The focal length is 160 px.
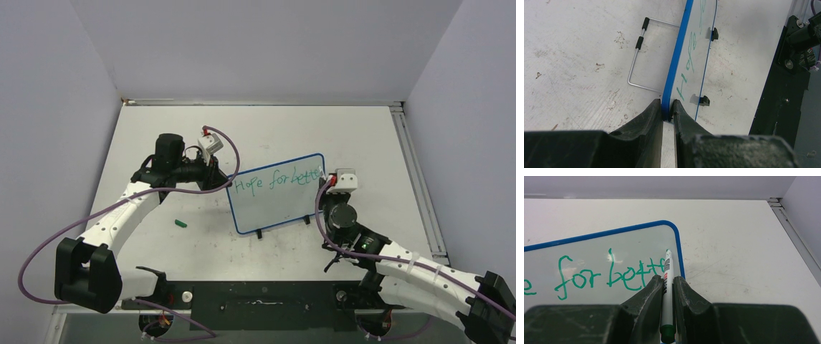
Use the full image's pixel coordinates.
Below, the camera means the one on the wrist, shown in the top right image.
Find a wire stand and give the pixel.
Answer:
(639, 42)

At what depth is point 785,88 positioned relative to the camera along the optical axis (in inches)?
17.05

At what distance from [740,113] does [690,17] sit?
0.295 metres

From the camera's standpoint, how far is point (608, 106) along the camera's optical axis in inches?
11.59

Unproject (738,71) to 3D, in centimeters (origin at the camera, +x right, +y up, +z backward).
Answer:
(16.3, 3.1, -39.9)

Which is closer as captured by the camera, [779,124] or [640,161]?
[640,161]

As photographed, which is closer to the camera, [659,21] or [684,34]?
[684,34]

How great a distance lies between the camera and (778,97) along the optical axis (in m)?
0.419

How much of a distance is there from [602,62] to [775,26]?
485mm

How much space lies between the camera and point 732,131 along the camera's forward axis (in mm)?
360

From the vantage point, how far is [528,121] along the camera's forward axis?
0.255 metres

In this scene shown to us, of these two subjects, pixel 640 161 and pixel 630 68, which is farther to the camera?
pixel 630 68

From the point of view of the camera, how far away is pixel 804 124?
1.402 feet

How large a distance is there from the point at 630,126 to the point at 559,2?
347 mm

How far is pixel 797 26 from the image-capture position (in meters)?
0.491

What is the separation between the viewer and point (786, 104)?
423 mm

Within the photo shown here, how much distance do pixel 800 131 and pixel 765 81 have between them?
0.161 m

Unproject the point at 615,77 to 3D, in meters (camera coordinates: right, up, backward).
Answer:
(-0.108, 0.013, -0.309)
